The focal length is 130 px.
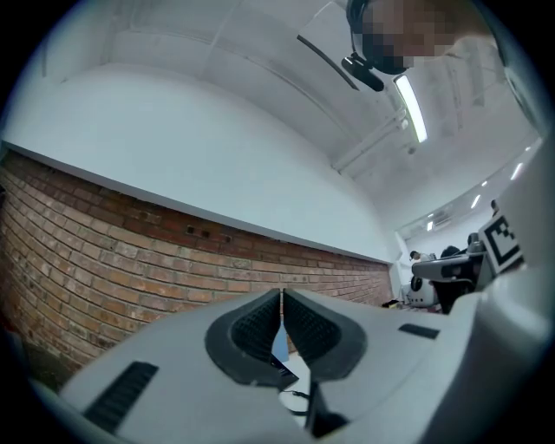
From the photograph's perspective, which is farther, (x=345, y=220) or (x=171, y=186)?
(x=345, y=220)

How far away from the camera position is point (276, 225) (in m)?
0.707

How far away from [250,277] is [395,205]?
3212 mm

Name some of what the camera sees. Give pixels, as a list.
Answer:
- phone (283, 373)

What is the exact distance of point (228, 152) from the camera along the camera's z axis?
0.736 m

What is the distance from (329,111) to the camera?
1.439m

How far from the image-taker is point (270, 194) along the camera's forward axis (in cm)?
78.9

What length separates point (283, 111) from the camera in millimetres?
1436

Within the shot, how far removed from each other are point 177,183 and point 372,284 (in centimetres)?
211.7

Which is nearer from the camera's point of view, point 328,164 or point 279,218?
point 279,218

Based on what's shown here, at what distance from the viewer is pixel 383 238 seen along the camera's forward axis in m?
2.070

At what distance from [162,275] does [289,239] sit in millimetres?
680

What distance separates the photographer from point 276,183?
0.864m

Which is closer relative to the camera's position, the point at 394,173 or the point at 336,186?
the point at 336,186

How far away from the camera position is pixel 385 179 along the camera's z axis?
7.631ft

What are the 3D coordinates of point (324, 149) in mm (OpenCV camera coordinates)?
(770, -1201, 1924)

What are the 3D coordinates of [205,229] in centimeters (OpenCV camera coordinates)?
(-36.8, 3.7, 61.6)

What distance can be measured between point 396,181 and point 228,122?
3459 millimetres
